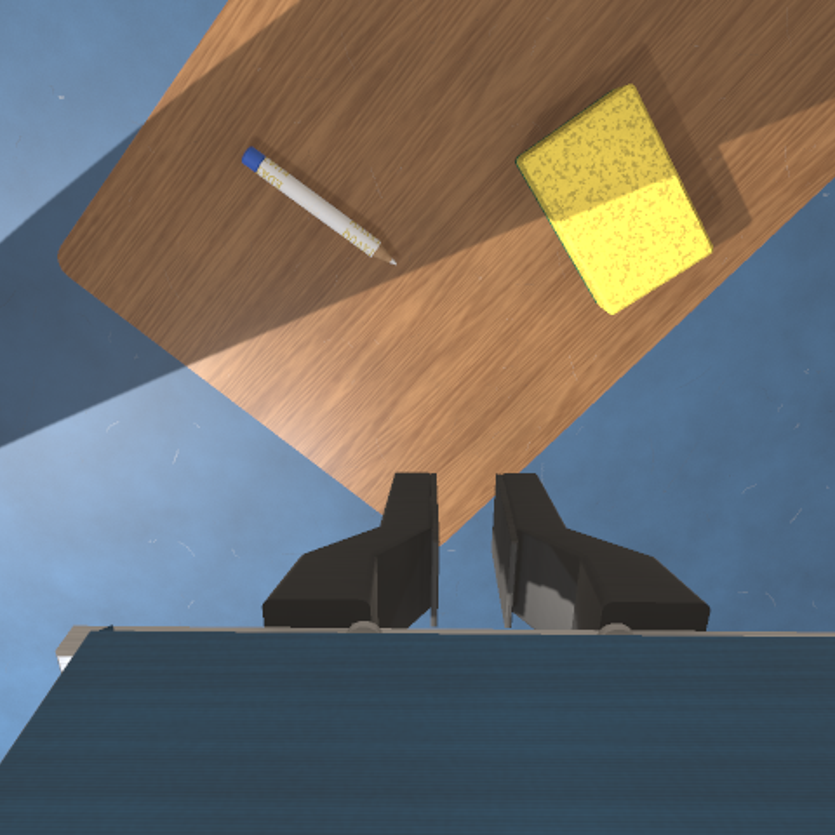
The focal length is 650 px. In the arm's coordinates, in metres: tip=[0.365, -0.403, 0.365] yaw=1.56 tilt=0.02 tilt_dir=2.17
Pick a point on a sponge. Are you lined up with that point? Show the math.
Sponge: pixel (614, 200)
Going straight down, the gripper lands at: (427, 276)
Error right in the image ≈ 0.100 m
Error up in the image ≈ 0.048 m
Image right, in the arm's axes = (cos(yaw), sin(yaw)) = (cos(1.56), sin(1.56)) = (0.011, 1.000)
Image up, in the arm's axes = (-sin(yaw), cos(yaw)) = (-1.000, 0.011)
Move = error right × image right + error up × image up = 0.100 × (0.011, 1.000) + 0.048 × (-1.000, 0.011) = (-0.047, 0.101) m
Target = tip + move = (0.365, -0.403) + (-0.047, 0.101) = (0.318, -0.302) m
Distance to move = √((-0.047)² + 0.101²) = 0.111 m
Lined up (within 0.02 m)? 0.111 ≥ 0.02, so no
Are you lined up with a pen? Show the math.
Pen: pixel (315, 204)
Going straight down, the gripper lands at: (427, 276)
Error right in the image ≈ -0.065 m
Error up in the image ≈ 0.042 m
Image right, in the arm's axes = (cos(yaw), sin(yaw)) = (cos(1.56), sin(1.56)) = (0.011, 1.000)
Image up, in the arm's axes = (-sin(yaw), cos(yaw)) = (-1.000, 0.011)
Move = error right × image right + error up × image up = -0.065 × (0.011, 1.000) + 0.042 × (-1.000, 0.011) = (-0.043, -0.065) m
Target = tip + move = (0.365, -0.403) + (-0.043, -0.065) = (0.322, -0.468) m
Distance to move = √((-0.043)² + (-0.065)²) = 0.078 m
Lined up (within 0.02 m)? 0.078 ≥ 0.02, so no
